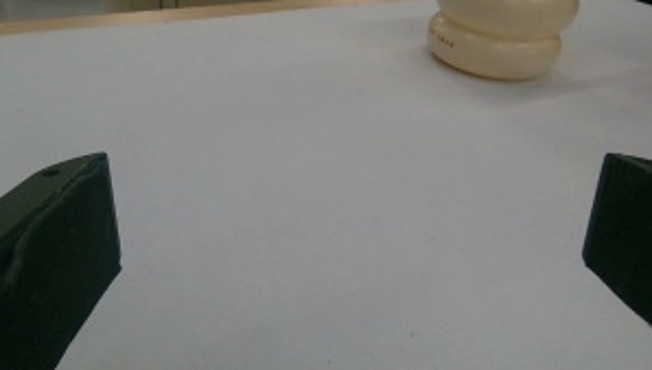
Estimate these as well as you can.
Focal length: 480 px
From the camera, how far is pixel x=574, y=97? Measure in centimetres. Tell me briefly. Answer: From the viewpoint of this photo, pixel x=574, y=97 is 35.5 centimetres away.
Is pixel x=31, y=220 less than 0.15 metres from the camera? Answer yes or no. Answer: yes
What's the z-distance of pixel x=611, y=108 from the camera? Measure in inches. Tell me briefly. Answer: The estimated depth of pixel x=611, y=108 from the camera is 13.7 inches.
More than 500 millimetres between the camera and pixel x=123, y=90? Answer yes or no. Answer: no
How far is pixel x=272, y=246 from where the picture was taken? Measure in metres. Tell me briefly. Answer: The estimated depth of pixel x=272, y=246 from the camera is 0.196 metres.
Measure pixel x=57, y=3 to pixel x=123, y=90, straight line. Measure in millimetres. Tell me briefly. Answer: Pixel x=57, y=3 and pixel x=123, y=90 are 2792 millimetres apart.
